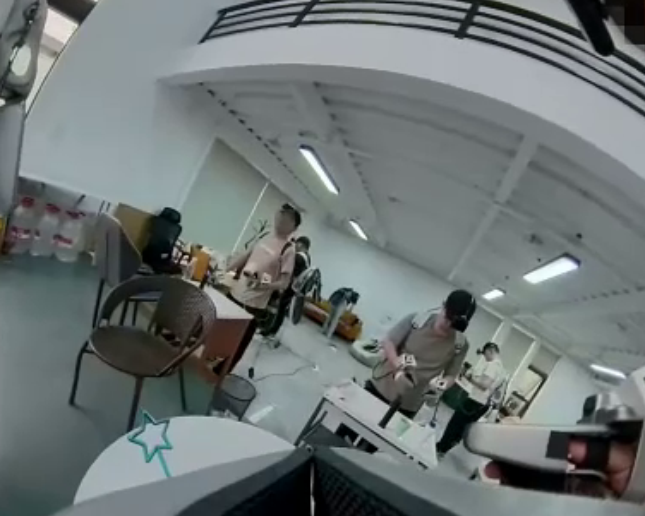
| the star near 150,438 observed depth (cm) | 33.4 |
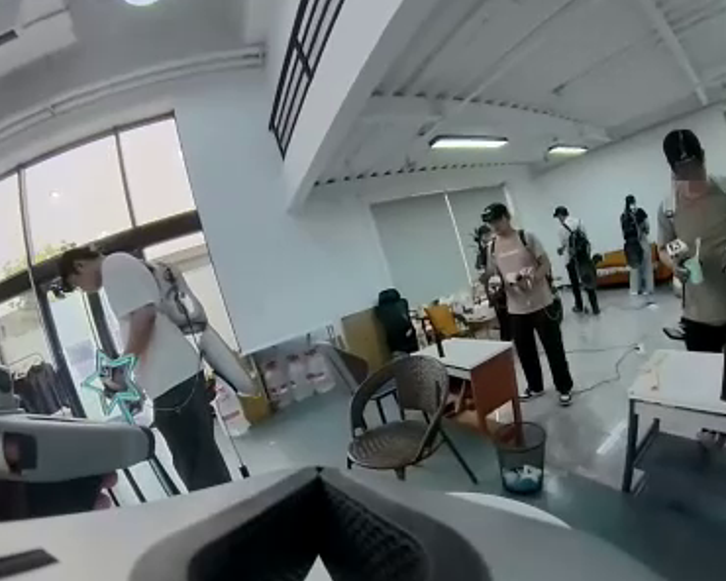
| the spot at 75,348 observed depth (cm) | 297.0 |
